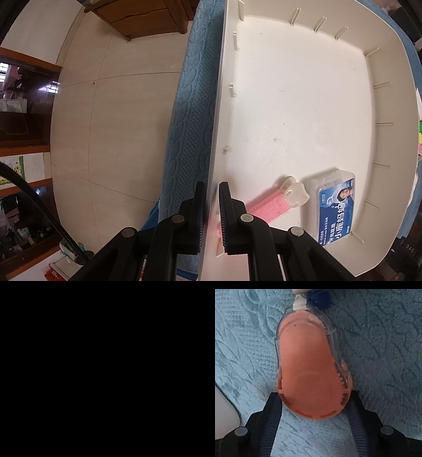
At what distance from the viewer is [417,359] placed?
0.321 ft

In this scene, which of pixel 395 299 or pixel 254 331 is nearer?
pixel 395 299

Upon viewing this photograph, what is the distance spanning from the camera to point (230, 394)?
16.4 cm

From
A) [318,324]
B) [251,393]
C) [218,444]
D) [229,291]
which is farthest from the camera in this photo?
[251,393]

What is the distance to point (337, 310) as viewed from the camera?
99 millimetres

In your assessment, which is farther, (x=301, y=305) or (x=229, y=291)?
(x=229, y=291)

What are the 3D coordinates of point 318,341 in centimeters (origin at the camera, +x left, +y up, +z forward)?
(0.0, 1.7, 9.5)

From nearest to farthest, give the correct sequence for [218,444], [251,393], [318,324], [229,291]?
1. [218,444]
2. [318,324]
3. [229,291]
4. [251,393]

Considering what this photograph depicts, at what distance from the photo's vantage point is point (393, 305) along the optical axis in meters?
0.089

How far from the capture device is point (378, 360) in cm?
10.6

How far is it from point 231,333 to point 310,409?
87 millimetres

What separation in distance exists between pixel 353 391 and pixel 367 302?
5.7 cm

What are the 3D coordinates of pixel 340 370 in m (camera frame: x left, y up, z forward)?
(-0.012, 0.001, 0.101)

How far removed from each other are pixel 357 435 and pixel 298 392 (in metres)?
0.042

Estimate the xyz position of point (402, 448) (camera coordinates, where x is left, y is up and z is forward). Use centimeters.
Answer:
(-3.6, -3.4, 6.7)

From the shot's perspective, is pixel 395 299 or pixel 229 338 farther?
pixel 229 338

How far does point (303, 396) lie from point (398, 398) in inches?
2.50

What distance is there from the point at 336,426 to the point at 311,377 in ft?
0.193

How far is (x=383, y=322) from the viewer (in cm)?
9.4

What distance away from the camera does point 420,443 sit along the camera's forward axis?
0.235 feet

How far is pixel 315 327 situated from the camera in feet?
0.302

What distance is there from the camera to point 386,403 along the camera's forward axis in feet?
0.383

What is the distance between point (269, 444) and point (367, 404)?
0.232ft
